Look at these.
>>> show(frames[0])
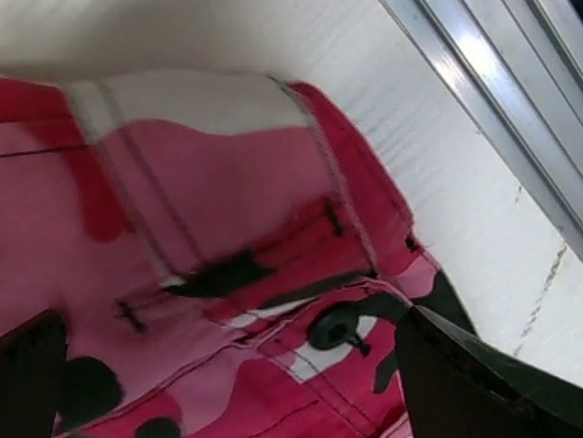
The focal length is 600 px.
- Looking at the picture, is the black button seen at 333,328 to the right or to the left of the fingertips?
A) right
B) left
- A) right
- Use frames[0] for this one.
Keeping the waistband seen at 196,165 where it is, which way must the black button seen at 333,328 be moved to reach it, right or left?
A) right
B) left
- B) left
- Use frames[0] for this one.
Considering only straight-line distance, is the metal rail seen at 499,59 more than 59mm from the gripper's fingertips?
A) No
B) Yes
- B) Yes
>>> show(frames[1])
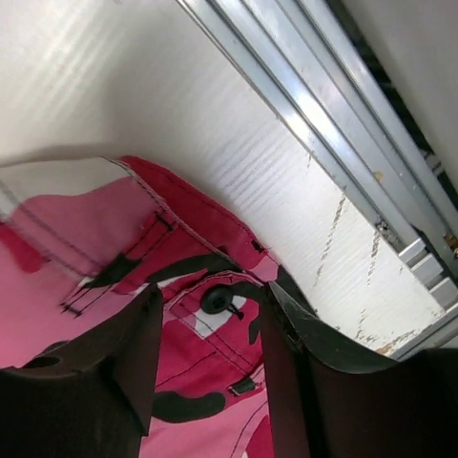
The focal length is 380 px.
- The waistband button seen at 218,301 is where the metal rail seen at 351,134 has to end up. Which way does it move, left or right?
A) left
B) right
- A) left
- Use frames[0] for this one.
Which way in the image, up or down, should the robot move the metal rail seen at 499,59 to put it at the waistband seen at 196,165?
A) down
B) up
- A) down
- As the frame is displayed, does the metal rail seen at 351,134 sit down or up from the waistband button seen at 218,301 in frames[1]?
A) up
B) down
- A) up
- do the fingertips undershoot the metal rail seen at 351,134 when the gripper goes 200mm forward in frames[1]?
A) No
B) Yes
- A) No
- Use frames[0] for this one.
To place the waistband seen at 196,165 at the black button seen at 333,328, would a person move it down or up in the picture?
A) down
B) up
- A) down
